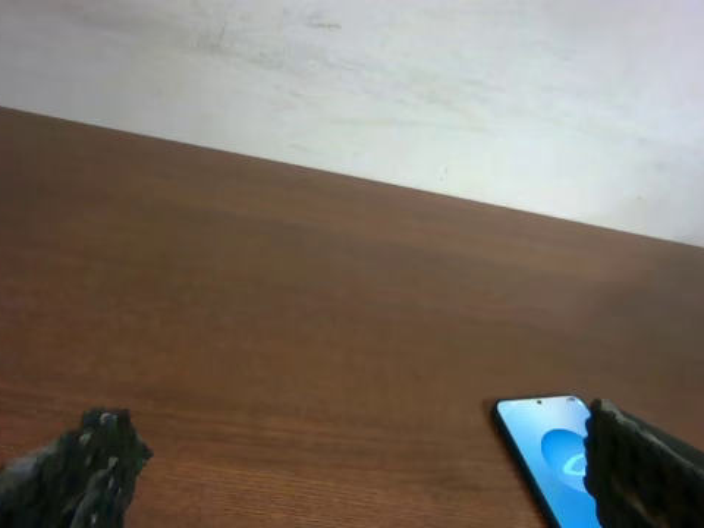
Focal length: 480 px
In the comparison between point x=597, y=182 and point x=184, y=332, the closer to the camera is point x=184, y=332.
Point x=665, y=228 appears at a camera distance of 25in.
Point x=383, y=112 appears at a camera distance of 23in.
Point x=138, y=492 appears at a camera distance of 10in.
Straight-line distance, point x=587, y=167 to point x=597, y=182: 1in.
